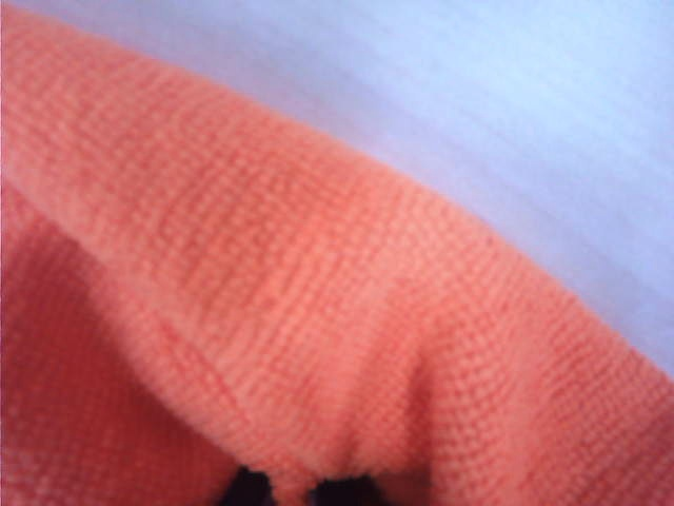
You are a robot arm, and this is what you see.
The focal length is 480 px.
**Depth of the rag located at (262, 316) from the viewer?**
0.075 meters

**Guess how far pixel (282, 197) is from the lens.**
0.080 meters

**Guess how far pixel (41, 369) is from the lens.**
0.069 meters

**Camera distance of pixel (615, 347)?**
0.092 meters

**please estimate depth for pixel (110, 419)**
0.072 meters

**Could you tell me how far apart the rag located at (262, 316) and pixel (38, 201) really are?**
0.041 meters

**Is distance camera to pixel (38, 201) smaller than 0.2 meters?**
Yes

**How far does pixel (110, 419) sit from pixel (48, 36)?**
0.066 meters

